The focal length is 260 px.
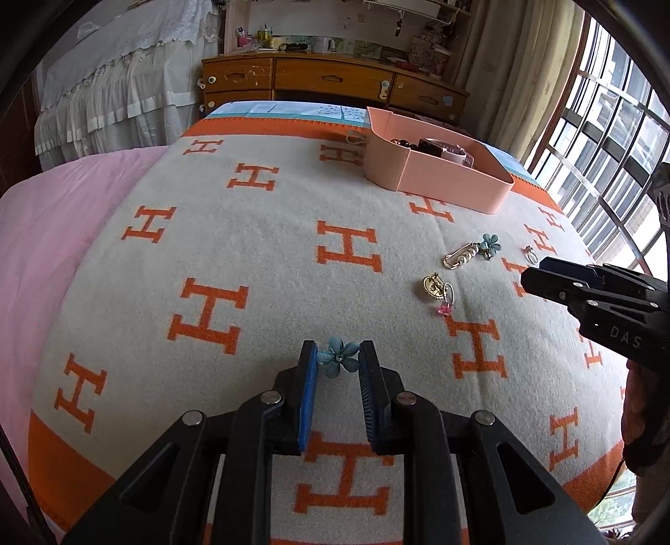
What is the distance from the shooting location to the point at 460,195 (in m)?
0.236

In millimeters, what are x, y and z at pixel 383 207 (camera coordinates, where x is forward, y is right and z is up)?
(221, 45, 69)

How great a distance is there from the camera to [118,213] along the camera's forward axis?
7.15 inches

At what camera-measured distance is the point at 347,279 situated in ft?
0.553

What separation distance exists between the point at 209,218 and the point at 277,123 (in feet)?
0.751

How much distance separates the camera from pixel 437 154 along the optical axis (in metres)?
0.252

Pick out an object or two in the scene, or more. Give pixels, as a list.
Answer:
- pink sheet [50,235]

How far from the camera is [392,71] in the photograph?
29.97 inches

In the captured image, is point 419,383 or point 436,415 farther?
point 419,383

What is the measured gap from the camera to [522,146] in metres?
0.551

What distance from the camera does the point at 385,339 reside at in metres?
0.146

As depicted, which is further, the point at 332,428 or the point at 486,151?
the point at 486,151

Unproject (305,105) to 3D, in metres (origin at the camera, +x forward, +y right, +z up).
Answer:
(0.404, -0.053, 0.343)

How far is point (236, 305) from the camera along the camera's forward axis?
0.483ft

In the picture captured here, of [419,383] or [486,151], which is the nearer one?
[419,383]

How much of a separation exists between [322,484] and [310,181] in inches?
9.31

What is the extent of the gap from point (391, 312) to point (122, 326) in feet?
0.583

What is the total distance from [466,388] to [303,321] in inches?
4.25
